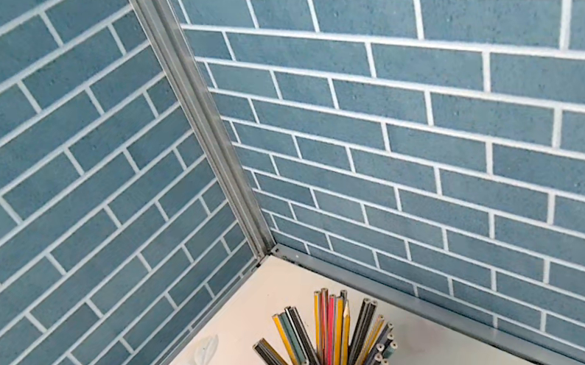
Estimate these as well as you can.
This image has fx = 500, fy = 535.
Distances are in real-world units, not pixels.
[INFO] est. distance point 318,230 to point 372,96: 11.3 inches
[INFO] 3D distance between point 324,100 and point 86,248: 14.5 inches
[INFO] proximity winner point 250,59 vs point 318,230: Point 250,59
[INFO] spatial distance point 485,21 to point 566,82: 3.1 inches
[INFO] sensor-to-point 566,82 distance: 15.8 inches
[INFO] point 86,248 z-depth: 27.4 inches
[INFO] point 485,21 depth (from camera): 16.7 inches
